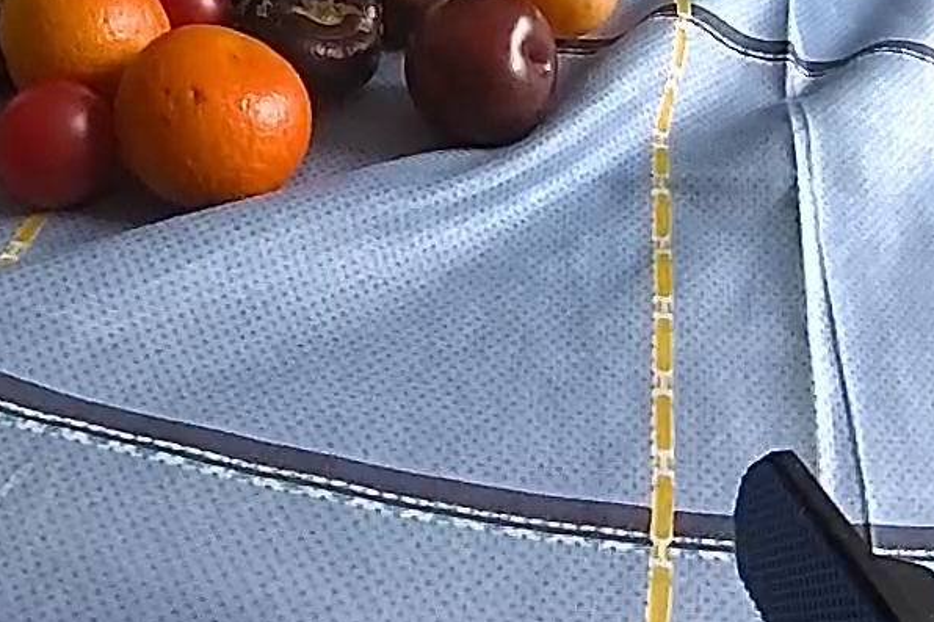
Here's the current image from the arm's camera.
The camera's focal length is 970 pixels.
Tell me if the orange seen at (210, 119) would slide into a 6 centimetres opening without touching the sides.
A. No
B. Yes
B. Yes
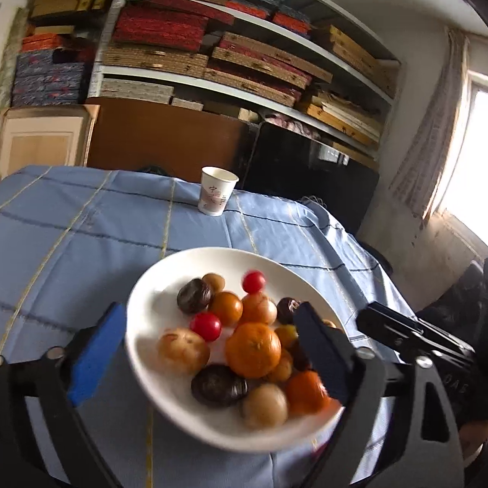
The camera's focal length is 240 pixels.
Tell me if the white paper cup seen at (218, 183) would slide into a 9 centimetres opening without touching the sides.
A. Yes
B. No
A. Yes
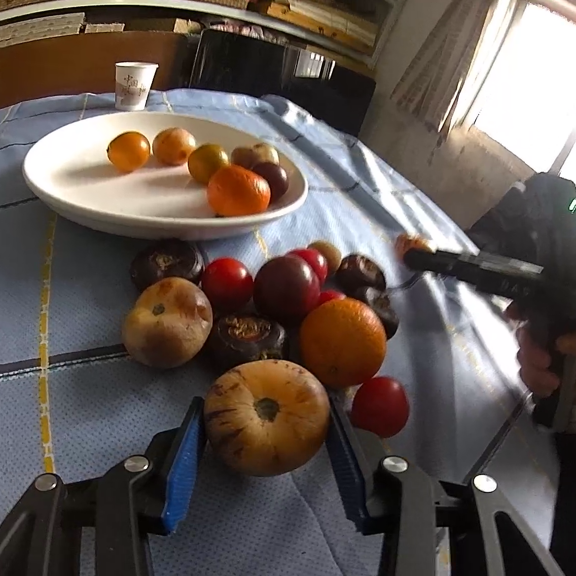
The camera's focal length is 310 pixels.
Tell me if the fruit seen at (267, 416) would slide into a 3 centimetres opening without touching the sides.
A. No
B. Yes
A. No
